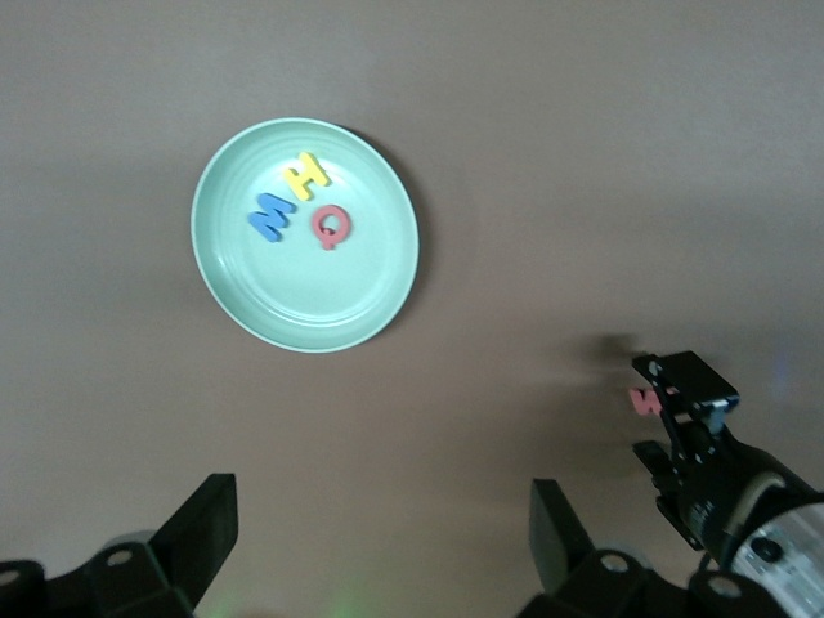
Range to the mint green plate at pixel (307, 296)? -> The camera is 45.9 centimeters from the mint green plate at pixel (307, 296).
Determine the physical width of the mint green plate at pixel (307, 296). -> Approximately 19.7 centimeters.
